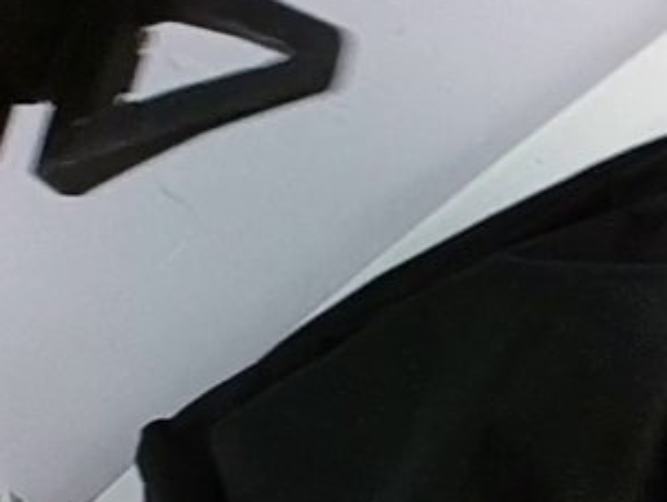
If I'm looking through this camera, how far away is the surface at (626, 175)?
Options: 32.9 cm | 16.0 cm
32.9 cm
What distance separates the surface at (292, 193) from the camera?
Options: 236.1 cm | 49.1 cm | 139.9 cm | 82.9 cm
49.1 cm
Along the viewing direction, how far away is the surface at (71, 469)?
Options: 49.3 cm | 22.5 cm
49.3 cm
